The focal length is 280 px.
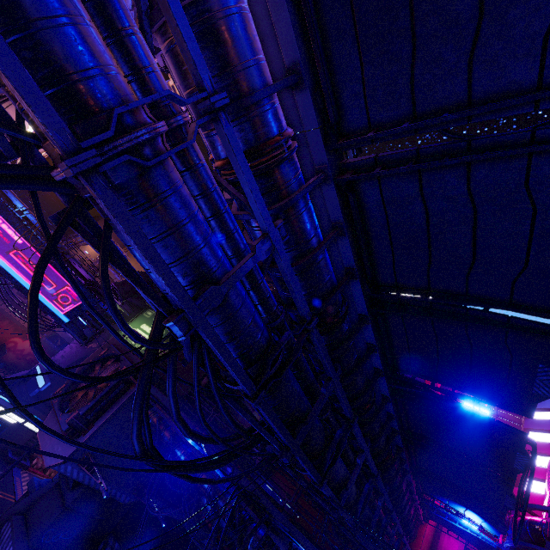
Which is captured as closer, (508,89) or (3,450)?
(508,89)

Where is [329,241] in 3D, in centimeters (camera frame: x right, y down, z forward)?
(138, -86, 696)

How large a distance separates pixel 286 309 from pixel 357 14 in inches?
252

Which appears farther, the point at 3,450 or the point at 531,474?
the point at 3,450

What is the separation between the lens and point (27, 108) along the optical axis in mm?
2789

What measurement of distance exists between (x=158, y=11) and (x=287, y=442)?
8767 mm

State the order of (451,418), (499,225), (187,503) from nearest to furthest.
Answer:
(499,225) → (451,418) → (187,503)

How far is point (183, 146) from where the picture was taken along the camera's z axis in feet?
12.9

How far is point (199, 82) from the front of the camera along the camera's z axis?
13.2 ft

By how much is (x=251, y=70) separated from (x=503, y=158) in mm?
4636

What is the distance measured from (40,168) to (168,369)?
403cm

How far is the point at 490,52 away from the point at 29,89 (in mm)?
5976

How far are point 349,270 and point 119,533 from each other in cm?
2390

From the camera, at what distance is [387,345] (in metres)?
9.70

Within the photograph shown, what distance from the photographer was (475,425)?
10211mm

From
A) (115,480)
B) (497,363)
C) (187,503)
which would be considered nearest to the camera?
(497,363)

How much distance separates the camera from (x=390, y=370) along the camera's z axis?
1055 centimetres

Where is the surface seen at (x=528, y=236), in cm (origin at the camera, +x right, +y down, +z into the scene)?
(487, -73, 528)

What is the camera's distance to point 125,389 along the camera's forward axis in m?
15.5

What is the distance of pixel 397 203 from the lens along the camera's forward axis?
643 centimetres

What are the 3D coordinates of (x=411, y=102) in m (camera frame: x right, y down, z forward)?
(2.50, -3.17, 5.05)

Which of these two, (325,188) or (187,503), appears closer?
(325,188)

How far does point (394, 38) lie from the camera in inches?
182
